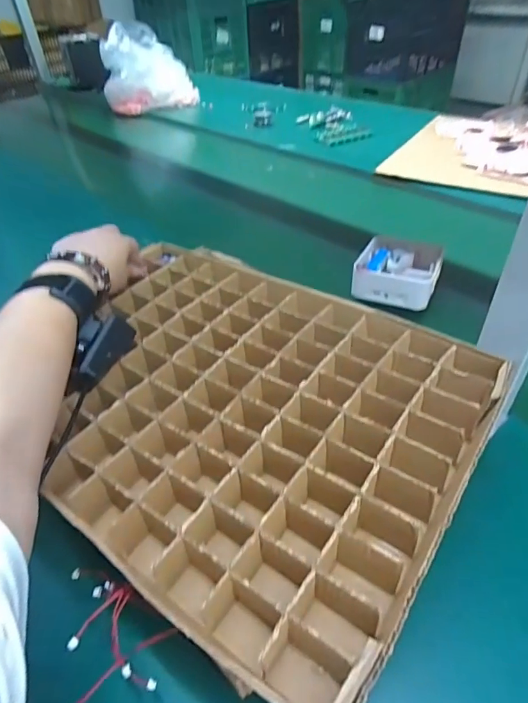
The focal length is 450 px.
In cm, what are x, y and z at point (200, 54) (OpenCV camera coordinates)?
(-34.6, -163.0, 243.9)

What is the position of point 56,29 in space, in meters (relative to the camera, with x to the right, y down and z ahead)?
(-1.042, -1.622, 2.239)

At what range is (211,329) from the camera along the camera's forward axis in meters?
0.426

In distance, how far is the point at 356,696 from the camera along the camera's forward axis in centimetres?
21.0

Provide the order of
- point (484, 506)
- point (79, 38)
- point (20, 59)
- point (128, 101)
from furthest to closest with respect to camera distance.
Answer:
point (20, 59) > point (79, 38) > point (128, 101) > point (484, 506)

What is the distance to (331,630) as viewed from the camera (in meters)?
0.266

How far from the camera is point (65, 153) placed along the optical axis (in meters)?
1.538

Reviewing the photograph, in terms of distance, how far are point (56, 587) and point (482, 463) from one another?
380 millimetres

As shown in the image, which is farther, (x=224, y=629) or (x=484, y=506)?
(x=484, y=506)

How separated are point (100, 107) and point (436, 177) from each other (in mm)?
1017

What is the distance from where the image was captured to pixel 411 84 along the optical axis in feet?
8.047

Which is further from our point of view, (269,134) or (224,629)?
(269,134)

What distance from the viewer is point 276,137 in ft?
3.337

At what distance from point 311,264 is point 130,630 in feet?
1.701

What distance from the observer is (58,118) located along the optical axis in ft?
5.323

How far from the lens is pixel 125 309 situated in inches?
18.77

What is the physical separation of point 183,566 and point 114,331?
19.8cm

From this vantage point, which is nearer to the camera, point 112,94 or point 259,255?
point 259,255

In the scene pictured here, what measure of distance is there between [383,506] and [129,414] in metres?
0.215

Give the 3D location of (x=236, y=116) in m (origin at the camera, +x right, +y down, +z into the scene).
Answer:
(-0.072, -0.610, 1.154)

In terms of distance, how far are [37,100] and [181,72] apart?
67.5cm

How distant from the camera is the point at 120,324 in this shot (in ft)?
1.288

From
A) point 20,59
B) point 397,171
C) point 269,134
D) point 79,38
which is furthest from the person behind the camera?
point 20,59
